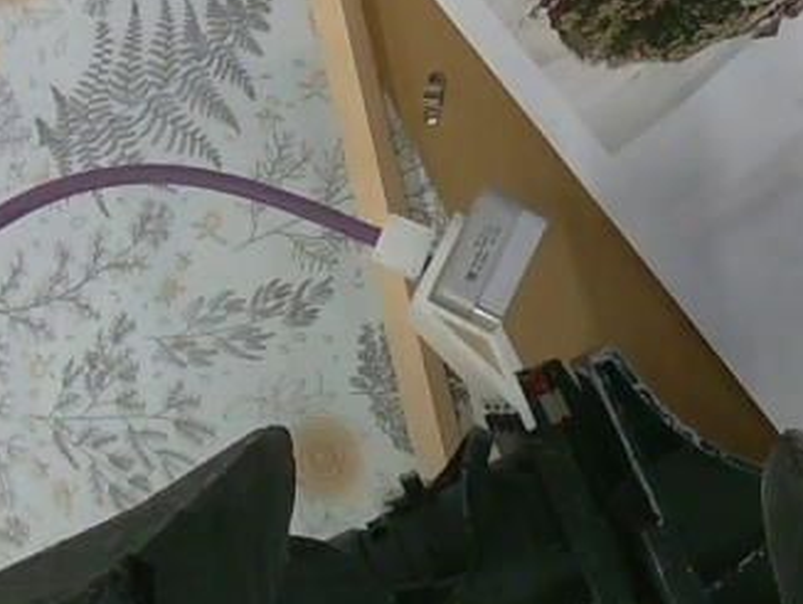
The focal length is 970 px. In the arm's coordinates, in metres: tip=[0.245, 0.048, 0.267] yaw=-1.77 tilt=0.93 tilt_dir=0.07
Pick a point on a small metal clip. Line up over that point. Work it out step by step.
Small metal clip: pixel (434, 82)
Spot straight below the gripper: (739, 377)
Error right in the image ≈ -0.131 m
Error up in the image ≈ 0.131 m
Image right, in the arm's axes = (cos(yaw), sin(yaw)) = (cos(-1.77), sin(-1.77)) = (-0.198, -0.980)
Image up, in the arm's axes = (-sin(yaw), cos(yaw)) = (0.980, -0.198)
Move = error right × image right + error up × image up = -0.131 × (-0.198, -0.980) + 0.131 × (0.980, -0.198) = (0.154, 0.102) m
Target = tip + move = (0.245, 0.048) + (0.154, 0.102) = (0.399, 0.150) m
Distance to move = √(0.154² + 0.102²) = 0.185 m
Lined up before the move (within 0.02 m)? 0.185 ≥ 0.02, so no
